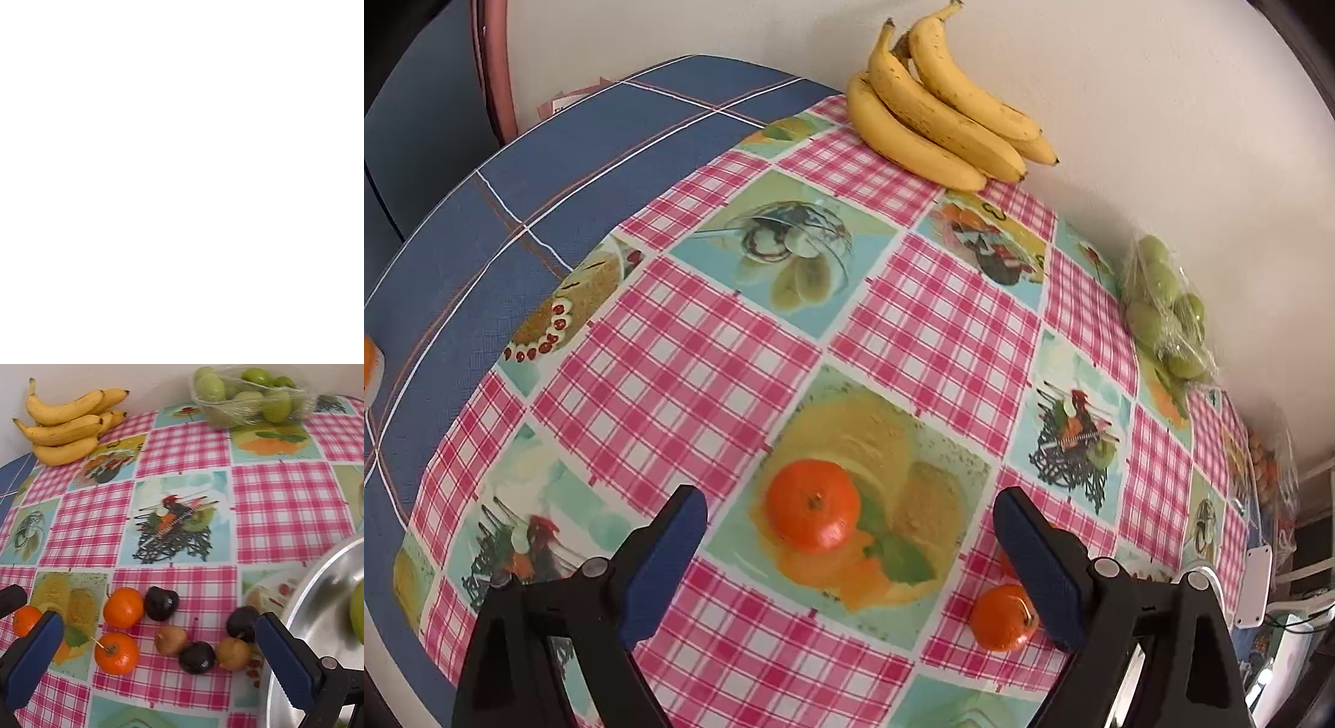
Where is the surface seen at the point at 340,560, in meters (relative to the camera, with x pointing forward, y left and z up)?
(0.153, -0.124, -0.012)

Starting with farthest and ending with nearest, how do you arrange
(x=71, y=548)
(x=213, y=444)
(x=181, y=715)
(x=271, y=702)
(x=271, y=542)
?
(x=213, y=444) → (x=71, y=548) → (x=271, y=542) → (x=181, y=715) → (x=271, y=702)

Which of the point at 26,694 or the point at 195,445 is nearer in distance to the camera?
the point at 26,694

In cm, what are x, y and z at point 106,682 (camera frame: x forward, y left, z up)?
(17.7, 6.4, -12.4)

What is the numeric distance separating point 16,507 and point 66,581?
9.82 inches

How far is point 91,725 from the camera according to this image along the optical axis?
156 mm

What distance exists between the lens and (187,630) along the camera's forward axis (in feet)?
0.619

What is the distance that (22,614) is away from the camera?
0.199m

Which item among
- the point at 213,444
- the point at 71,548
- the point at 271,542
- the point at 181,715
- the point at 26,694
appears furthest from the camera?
the point at 213,444

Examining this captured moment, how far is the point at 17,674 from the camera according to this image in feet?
0.185

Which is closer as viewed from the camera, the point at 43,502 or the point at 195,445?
the point at 195,445

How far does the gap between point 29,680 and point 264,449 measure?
1.017 ft

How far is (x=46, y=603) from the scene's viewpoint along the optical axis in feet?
0.779

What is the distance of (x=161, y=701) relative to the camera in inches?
6.31

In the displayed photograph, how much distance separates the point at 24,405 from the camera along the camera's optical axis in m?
0.379

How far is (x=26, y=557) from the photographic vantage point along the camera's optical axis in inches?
11.25

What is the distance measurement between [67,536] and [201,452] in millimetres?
209

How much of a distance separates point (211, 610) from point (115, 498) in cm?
18.7

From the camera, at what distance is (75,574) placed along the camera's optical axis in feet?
0.809

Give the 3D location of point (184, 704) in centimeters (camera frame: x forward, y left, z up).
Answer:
(15.6, -0.5, -12.6)

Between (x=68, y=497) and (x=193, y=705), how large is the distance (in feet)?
1.038

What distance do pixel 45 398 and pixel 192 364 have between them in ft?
1.033

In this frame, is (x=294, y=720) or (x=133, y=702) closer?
(x=294, y=720)
